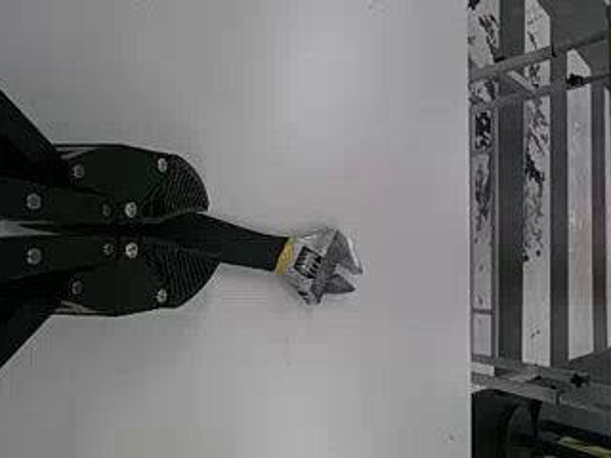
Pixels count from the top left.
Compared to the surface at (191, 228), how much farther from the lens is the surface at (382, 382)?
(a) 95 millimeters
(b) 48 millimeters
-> a
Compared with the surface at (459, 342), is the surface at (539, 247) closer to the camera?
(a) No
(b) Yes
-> a
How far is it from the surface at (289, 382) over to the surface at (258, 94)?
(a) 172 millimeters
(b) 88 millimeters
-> a
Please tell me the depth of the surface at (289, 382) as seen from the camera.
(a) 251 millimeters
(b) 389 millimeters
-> a
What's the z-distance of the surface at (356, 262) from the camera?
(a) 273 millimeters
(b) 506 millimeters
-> a
